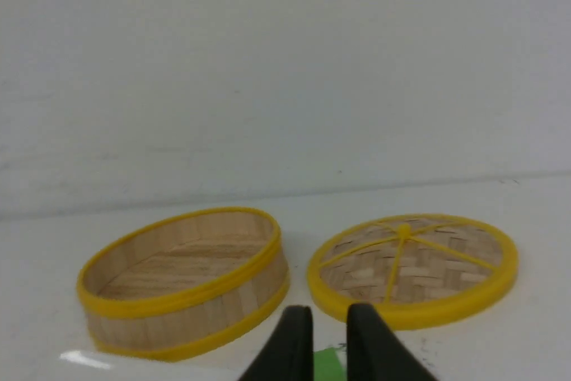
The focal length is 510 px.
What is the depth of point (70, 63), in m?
0.862
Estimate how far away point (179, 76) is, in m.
0.820
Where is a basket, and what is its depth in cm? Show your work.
Pixel: (149, 300)
Edge pixels: (85, 314), (284, 257)
Apparent span = √((284 − 85)² + (314 − 257)²) = 207 px
True span ≈ 20.6 cm
Distance = focal length × true span / apparent span = 510 × 20.6 / 207 = 50.8 cm
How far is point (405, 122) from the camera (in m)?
0.755
